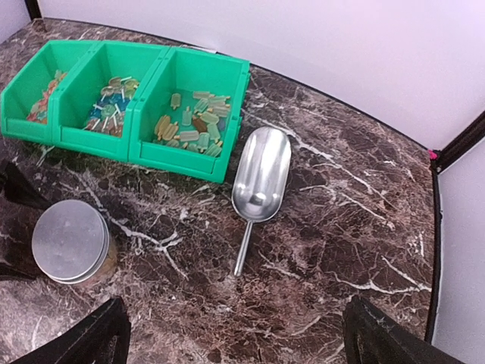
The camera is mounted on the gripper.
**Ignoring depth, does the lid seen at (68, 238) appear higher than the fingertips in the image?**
Yep.

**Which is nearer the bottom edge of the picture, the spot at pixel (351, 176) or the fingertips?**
The fingertips.

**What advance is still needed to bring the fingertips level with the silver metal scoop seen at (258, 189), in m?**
0.203m.

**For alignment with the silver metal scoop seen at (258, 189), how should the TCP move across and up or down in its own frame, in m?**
0.026m right, 0.049m down.

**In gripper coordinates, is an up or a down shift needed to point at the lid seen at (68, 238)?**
Down.

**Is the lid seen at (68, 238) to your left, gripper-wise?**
Yep.

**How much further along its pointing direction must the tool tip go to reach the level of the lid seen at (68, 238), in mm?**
104mm.

